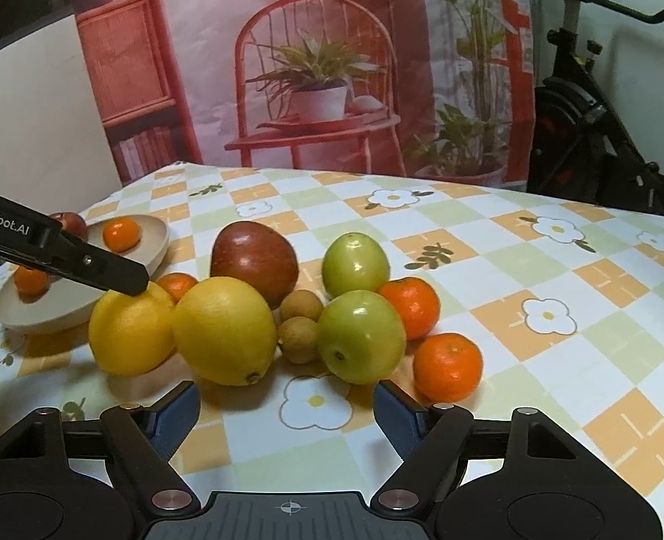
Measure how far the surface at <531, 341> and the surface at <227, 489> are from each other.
A straight line from the surface at <531, 341> to the surface at <227, 489> would be 19.3cm long.
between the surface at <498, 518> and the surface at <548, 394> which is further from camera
Between the surface at <548, 394> and the surface at <498, 518>, the one that lies farther from the camera is the surface at <548, 394>.
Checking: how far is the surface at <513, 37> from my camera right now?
In camera coordinates, the surface at <513, 37> has a depth of 93.0cm.
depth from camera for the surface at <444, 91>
The surface at <444, 91> is at a depth of 97.8cm.
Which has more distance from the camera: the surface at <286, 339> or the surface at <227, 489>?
Of the surface at <227, 489> and the surface at <286, 339>, the one with the larger depth is the surface at <286, 339>.
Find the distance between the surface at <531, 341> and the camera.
The surface at <531, 341> lies at roughly 21.5cm from the camera.
